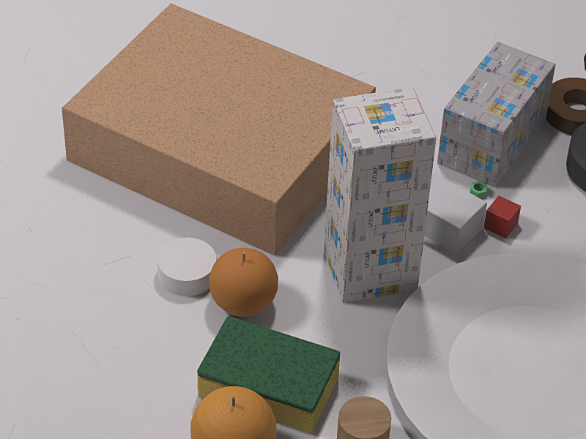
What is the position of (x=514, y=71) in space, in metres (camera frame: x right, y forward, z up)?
(0.223, 1.707, 0.149)

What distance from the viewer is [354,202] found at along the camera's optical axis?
1.491 m

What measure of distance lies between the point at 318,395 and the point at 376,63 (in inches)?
19.21

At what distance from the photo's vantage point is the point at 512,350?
1.549m

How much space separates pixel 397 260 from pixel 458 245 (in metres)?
0.092

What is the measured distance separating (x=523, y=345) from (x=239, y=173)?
310 millimetres

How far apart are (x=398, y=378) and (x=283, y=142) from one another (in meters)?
0.269

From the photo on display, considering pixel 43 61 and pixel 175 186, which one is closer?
pixel 175 186

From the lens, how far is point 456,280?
159.4 centimetres

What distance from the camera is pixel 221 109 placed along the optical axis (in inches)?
65.39

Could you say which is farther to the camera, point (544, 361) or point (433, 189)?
point (433, 189)

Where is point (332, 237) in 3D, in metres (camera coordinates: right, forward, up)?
(0.037, 1.585, -0.017)

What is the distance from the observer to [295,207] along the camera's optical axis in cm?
162.4

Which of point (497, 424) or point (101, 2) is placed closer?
point (497, 424)

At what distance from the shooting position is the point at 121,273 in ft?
5.271

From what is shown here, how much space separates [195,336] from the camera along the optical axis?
155.5cm

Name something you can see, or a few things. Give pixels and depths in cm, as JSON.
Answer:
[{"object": "box", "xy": [378, 193], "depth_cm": 149.1}]

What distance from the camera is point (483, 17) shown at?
1886 millimetres
